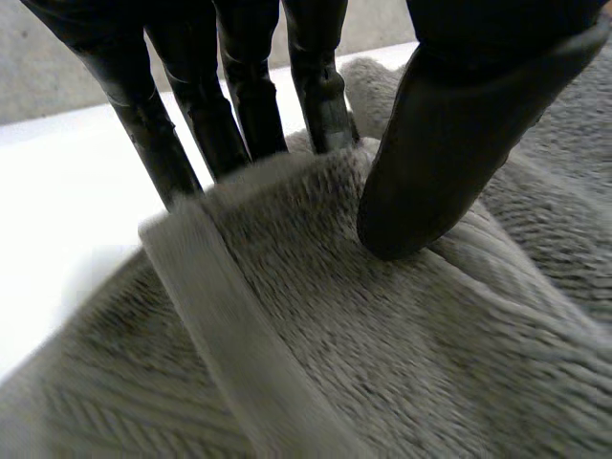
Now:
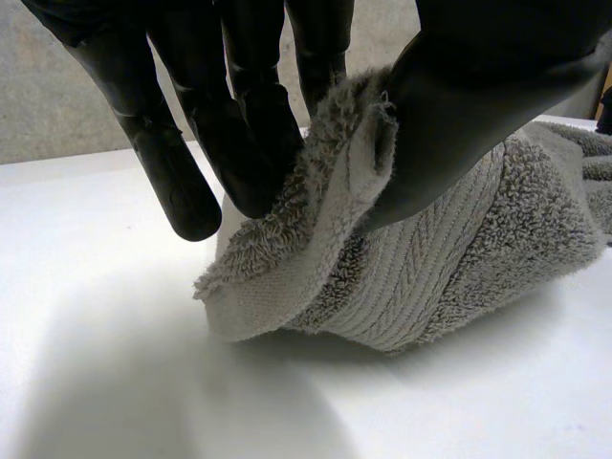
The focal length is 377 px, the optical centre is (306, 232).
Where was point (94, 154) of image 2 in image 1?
[15, 124]
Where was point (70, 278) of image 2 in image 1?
out of view
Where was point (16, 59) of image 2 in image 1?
out of view
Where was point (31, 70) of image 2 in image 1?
out of view
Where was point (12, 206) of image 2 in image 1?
out of view
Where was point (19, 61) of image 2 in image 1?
out of view
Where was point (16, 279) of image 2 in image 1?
out of view
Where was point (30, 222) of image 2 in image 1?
out of view
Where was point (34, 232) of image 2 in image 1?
out of view
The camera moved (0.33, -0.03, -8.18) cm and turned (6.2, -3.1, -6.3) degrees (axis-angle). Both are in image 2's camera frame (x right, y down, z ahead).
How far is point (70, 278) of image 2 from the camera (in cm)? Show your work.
Match in image 1: out of view, so can't triangulate
Depth ≈ 26.0 cm
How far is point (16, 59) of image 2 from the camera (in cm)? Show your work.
Match in image 1: out of view, so can't triangulate
Depth ≈ 53.0 cm
